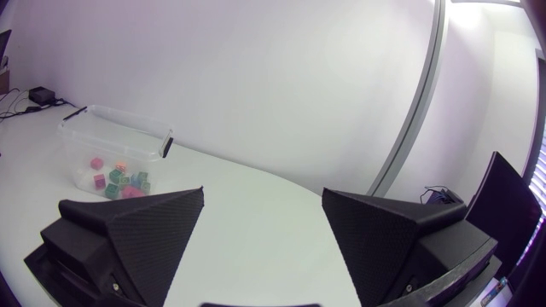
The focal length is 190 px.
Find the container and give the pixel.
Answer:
(85, 128)

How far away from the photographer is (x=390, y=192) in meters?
0.927

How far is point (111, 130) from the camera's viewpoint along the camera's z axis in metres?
0.425

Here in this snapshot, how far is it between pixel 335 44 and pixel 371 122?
37.6 cm

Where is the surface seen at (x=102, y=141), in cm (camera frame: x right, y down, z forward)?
(-31.7, -0.5, 28.1)

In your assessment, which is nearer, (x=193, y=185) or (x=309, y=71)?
(x=193, y=185)

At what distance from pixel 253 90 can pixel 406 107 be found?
735 mm

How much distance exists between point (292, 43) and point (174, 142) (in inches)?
24.08

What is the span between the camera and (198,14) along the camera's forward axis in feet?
1.851

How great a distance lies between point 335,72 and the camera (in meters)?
0.683

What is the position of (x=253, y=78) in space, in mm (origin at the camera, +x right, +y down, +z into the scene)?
(-42, -237, 681)

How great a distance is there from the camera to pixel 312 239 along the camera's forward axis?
20.20 inches

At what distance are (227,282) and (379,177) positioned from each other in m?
0.623

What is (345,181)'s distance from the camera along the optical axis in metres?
0.884

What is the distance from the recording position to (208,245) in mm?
383

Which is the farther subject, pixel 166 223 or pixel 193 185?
pixel 193 185

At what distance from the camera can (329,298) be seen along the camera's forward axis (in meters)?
0.323

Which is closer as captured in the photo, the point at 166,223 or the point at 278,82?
the point at 166,223
